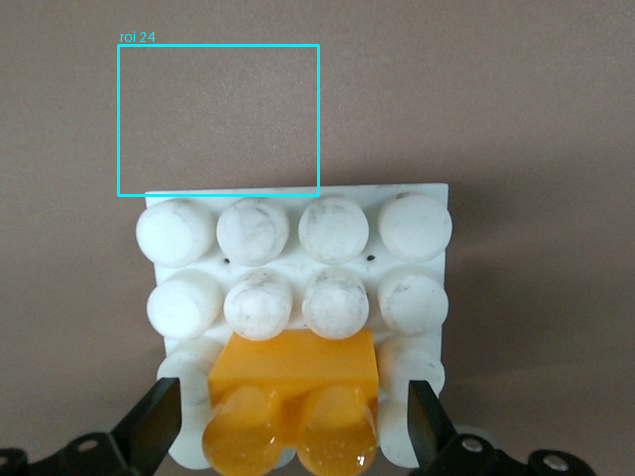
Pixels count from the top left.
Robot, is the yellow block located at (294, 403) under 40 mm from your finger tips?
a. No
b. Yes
b
